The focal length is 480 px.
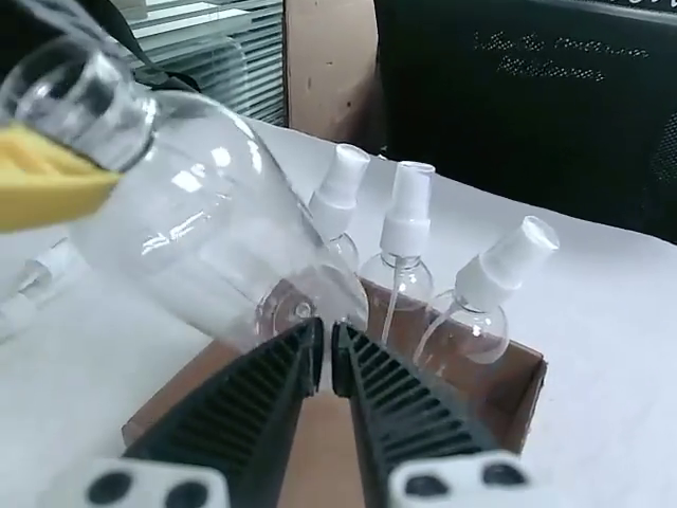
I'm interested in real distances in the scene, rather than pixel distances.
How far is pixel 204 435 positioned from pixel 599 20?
0.452 metres

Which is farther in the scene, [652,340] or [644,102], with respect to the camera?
[644,102]

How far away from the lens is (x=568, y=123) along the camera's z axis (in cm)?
50.4

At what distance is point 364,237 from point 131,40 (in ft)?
1.526

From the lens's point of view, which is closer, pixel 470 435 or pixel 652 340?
pixel 470 435

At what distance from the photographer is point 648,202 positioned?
1.741 feet

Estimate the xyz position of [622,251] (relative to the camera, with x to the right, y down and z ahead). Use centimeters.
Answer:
(24.1, -0.3, 42.3)

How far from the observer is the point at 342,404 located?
286mm

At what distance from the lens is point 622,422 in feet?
0.951

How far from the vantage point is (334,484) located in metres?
0.250

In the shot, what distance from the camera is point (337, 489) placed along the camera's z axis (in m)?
0.248

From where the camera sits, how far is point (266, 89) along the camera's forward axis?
1.165m

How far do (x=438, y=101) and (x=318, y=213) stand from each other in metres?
0.403

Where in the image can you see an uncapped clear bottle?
[202, 234]

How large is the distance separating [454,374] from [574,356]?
0.408ft

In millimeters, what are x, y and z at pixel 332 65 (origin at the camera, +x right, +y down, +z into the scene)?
(-45, -503, 1270)

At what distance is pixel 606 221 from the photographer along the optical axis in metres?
0.564

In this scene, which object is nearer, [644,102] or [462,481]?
[462,481]
